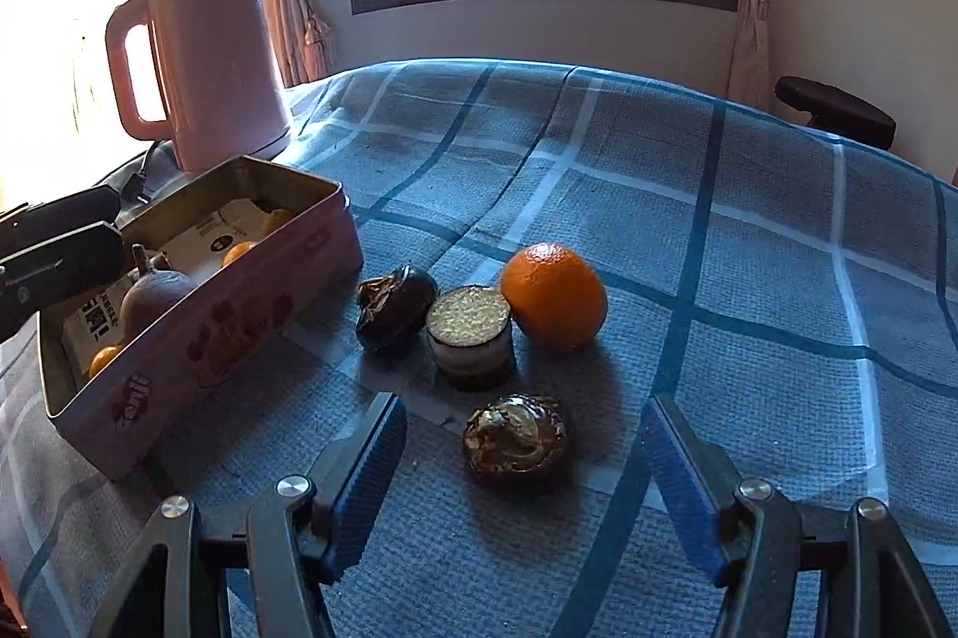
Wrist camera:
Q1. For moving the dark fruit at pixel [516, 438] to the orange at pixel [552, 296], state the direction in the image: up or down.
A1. up

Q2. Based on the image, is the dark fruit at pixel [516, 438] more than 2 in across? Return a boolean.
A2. False

